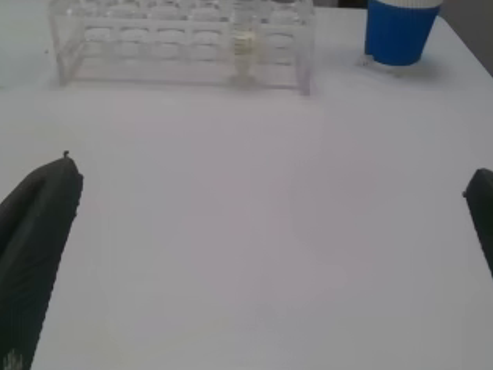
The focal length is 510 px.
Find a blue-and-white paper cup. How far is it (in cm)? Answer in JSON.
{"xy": [403, 0], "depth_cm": 47.4}
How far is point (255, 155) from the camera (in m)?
0.402
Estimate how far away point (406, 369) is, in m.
0.259
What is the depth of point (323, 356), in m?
0.264
